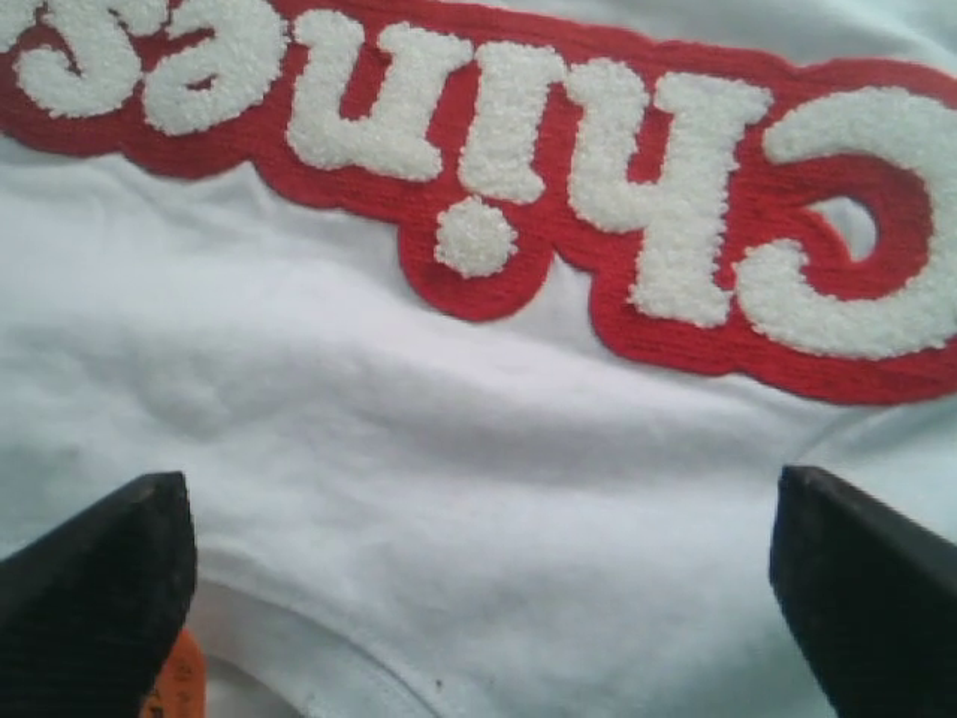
When the red strip seen at 527,247 is pulled away from the orange neck tag seen at 178,679, which side of the red strip seen at 527,247 goes last, right or left? Format: JSON
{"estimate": "left"}
Were the red strip seen at 527,247 and the orange neck tag seen at 178,679 swapped, would the camera then see the orange neck tag seen at 178,679 to the left or right of the red strip seen at 527,247? Format: JSON
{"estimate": "right"}
